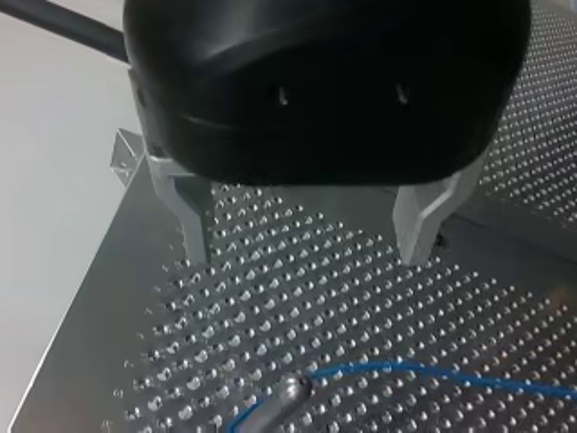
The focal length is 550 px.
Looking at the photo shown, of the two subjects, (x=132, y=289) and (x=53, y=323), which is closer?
(x=53, y=323)

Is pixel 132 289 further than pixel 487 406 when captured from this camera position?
No

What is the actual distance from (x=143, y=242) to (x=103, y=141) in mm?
110

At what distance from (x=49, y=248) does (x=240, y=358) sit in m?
0.155

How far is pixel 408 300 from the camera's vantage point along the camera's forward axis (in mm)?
472

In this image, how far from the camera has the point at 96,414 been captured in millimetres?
319

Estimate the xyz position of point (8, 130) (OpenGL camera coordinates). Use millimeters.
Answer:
(-221, 68, -427)

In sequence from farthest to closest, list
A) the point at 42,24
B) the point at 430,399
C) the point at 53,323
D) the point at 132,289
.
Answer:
the point at 42,24 → the point at 430,399 → the point at 132,289 → the point at 53,323

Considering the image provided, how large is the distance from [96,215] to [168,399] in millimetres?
152

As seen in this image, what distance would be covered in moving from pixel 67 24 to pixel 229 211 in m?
0.300

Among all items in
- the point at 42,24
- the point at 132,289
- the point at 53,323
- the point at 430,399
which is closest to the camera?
the point at 53,323

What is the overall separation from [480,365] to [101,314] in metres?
0.304

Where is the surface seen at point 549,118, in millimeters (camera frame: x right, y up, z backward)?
(363, 137, -790)

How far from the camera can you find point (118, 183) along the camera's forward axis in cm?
44.1

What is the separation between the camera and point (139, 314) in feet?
1.213

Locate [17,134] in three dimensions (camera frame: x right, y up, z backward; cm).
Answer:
(-21.5, 6.5, -42.9)

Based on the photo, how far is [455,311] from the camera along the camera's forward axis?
48.4 cm

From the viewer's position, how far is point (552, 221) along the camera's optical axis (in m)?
0.630

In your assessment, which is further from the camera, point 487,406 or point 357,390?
point 487,406

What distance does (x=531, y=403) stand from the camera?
45.3 centimetres

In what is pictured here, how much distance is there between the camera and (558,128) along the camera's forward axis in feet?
2.552

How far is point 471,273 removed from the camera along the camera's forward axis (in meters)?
0.525

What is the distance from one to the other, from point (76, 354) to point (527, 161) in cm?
57.5
